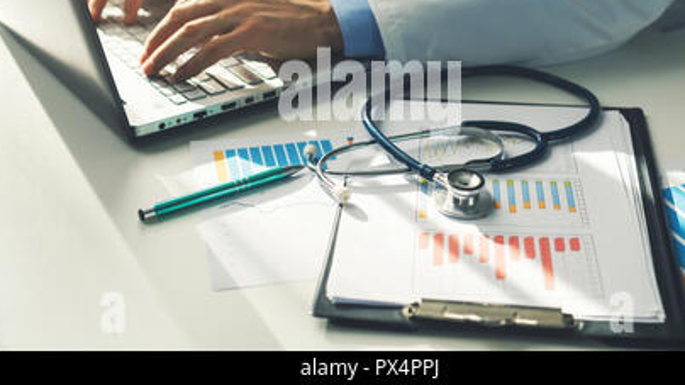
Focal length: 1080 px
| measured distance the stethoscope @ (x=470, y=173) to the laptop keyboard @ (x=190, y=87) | 25.5 centimetres |
